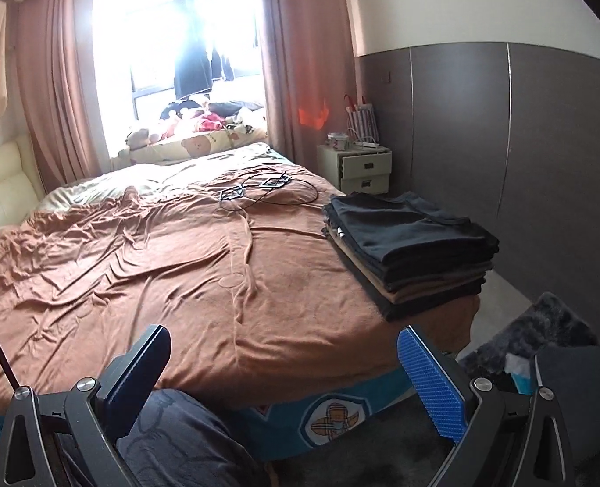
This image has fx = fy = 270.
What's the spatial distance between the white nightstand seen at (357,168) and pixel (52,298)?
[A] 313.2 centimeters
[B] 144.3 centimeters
[B] 144.3 centimeters
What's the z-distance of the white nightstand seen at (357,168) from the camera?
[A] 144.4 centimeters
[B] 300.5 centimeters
[A] 144.4 centimeters
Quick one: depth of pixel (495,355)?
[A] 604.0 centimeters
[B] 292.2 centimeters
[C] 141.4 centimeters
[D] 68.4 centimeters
[D] 68.4 centimeters
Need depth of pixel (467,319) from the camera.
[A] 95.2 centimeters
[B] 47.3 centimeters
[B] 47.3 centimeters
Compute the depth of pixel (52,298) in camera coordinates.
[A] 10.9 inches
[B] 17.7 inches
[B] 17.7 inches
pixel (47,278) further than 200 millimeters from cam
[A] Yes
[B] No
[A] Yes
